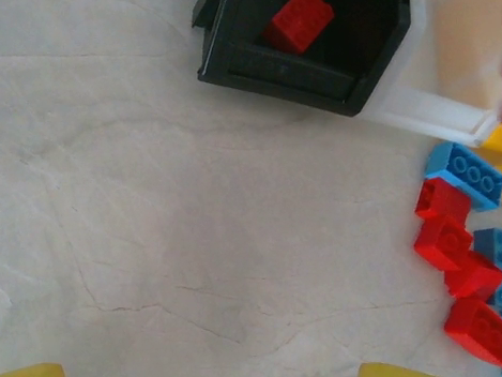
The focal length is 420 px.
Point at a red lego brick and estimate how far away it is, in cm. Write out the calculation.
Location: (298, 24)
Opposite edges: (283, 7), (316, 37)
Apparent size = sqrt((316 - 283)^2 + (37 - 7)^2) = 45 px
True size ≈ 3.1 cm
Depth = focal length * true size / apparent size = 420 * 3.1 / 45 = 28.9 cm
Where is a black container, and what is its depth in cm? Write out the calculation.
Location: (336, 75)
Opposite edges: (204, 41), (400, 41)
Apparent size = 400 - 204 = 196 px
True size ≈ 12.5 cm
Depth = focal length * true size / apparent size = 420 * 12.5 / 196 = 26.8 cm
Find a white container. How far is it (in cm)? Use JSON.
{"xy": [447, 80], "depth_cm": 37.2}
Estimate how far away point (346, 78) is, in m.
0.282
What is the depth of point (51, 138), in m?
0.250
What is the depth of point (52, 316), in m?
0.236
